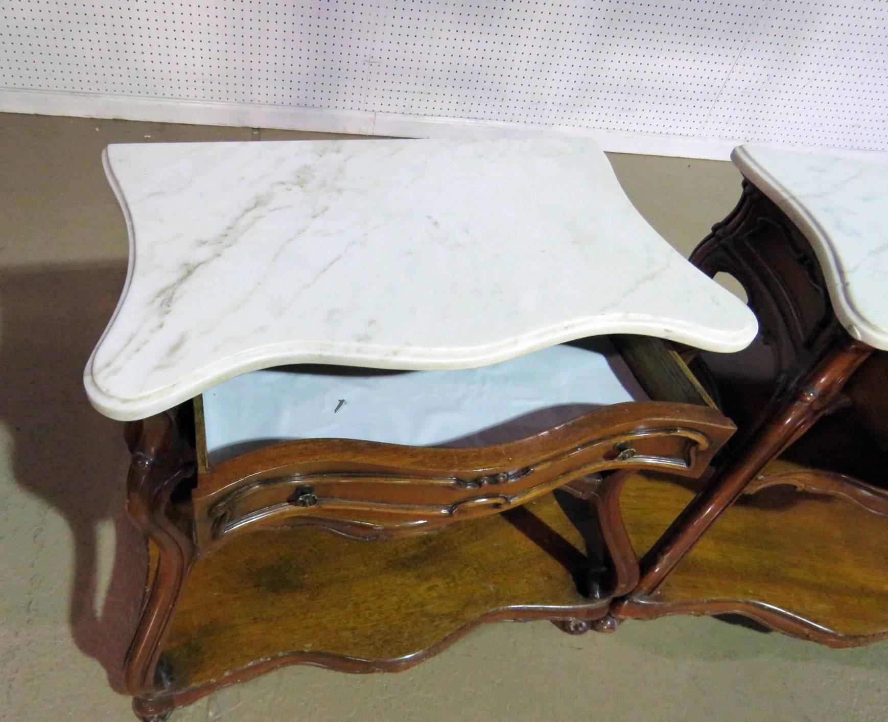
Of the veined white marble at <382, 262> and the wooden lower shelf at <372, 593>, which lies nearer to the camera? veined white marble
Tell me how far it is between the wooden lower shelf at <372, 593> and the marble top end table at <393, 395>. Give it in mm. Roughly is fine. 275
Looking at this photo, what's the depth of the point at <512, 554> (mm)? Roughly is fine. 1176
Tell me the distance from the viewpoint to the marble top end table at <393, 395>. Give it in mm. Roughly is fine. 969
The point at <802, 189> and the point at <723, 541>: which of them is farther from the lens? point at <723, 541>
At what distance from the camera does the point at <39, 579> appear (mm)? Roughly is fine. 1155
